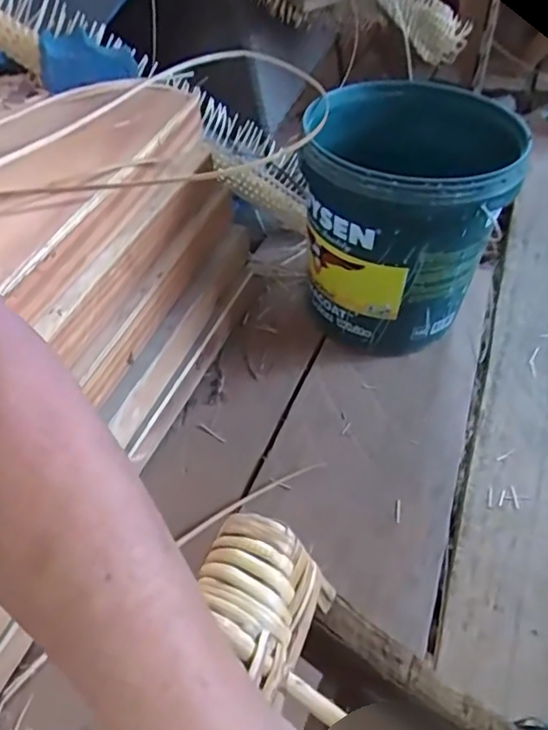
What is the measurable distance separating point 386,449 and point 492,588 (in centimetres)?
23.3

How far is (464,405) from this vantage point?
91.3 centimetres

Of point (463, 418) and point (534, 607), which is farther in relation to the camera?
point (463, 418)

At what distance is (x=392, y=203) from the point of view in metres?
0.738

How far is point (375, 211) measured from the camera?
2.475 feet

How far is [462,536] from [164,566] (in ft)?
1.992

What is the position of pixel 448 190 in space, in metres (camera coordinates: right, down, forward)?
(0.222, -0.222, 0.730)

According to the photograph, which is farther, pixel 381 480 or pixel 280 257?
pixel 280 257

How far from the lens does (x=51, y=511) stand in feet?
0.644

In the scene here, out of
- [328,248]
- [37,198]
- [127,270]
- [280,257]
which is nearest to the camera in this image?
[37,198]

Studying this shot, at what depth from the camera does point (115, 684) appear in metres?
0.193

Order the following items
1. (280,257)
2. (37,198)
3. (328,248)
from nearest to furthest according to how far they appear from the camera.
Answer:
(37,198)
(328,248)
(280,257)

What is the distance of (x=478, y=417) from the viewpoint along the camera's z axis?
899 millimetres

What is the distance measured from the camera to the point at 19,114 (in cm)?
80.8

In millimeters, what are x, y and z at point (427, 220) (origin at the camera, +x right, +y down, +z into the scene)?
(202, -191, 757)

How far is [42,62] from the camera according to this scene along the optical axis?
32.48 inches

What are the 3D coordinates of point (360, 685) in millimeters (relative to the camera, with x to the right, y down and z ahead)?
(52, 192, 343)

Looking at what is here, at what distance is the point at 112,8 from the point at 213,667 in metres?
0.957

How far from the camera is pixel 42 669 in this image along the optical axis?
61.2cm

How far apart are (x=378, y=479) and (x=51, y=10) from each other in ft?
2.622

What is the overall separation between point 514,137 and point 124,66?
0.592 meters

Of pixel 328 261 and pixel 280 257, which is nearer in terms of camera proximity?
pixel 328 261

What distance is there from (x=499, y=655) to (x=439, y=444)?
0.298 m
